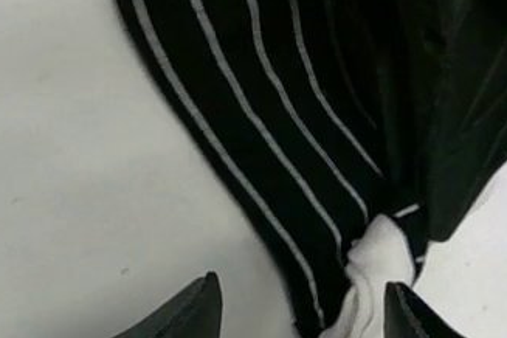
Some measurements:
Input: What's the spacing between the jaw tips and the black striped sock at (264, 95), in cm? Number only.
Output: 8.5
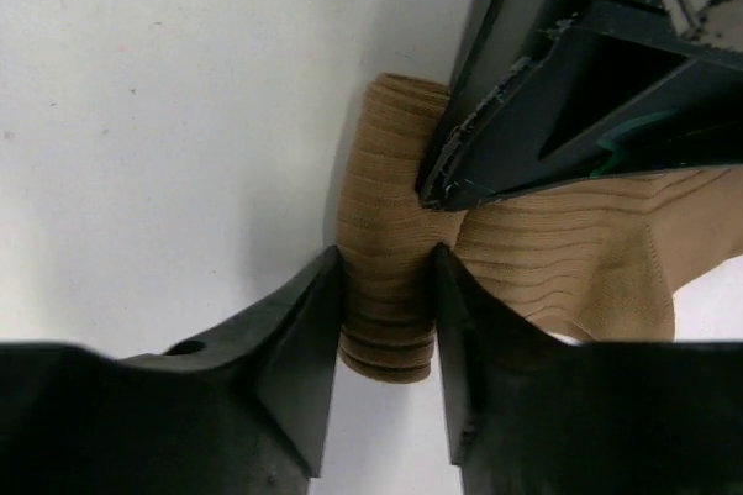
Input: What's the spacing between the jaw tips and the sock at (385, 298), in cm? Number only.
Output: 1.5
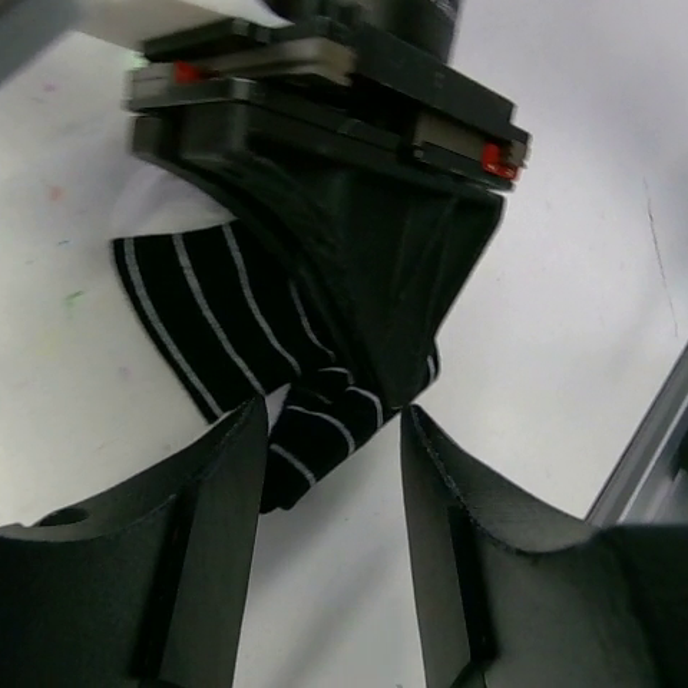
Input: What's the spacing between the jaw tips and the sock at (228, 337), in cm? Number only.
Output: 7.2
